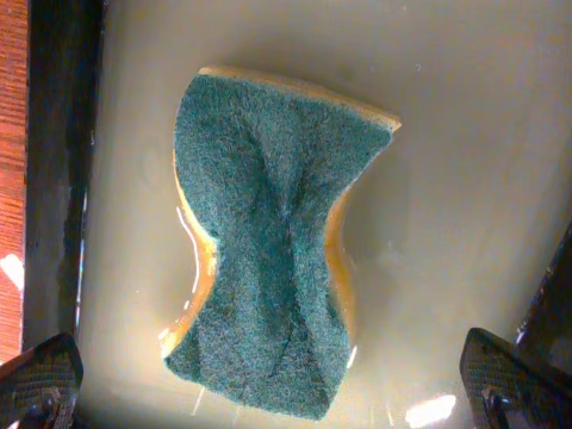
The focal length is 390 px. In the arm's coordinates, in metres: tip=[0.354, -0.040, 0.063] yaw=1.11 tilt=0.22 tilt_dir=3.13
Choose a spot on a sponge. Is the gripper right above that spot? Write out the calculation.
Sponge: at (267, 240)
Spot straight below the gripper: (285, 285)
Error right in the image ≈ -0.007 m
Error up in the image ≈ 0.017 m
Image right, in the arm's axes = (cos(yaw), sin(yaw)) = (cos(1.11), sin(1.11)) = (0.445, 0.896)
Image up, in the arm's axes = (-sin(yaw), cos(yaw)) = (-0.896, 0.445)
Move = error right × image right + error up × image up = -0.007 × (0.445, 0.896) + 0.017 × (-0.896, 0.445) = (-0.018, 0.001) m
New position = tip + move = (0.354, -0.040) + (-0.018, 0.001) = (0.336, -0.039) m
Distance to move = √((-0.018)² + 0.001²) = 0.018 m
Lined up (within 0.02 m)? 0.018 < 0.02, so yes
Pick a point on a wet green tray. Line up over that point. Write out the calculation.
Wet green tray: at (465, 179)
Spot straight below the gripper: (285, 285)
Error right in the image ≈ 0.066 m
Error up in the image ≈ 0.034 m
Image right, in the arm's axes = (cos(yaw), sin(yaw)) = (cos(1.11), sin(1.11)) = (0.445, 0.896)
Image up, in the arm's axes = (-sin(yaw), cos(yaw)) = (-0.896, 0.445)
Move = error right × image right + error up × image up = 0.066 × (0.445, 0.896) + 0.034 × (-0.896, 0.445) = (-0.001, 0.074) m
New position = tip + move = (0.354, -0.040) + (-0.001, 0.074) = (0.353, 0.034) m
Distance to move = √((-0.001)² + 0.074²) = 0.074 m
Already lined up (within 0.02 m)? 0.074 ≥ 0.02, so no
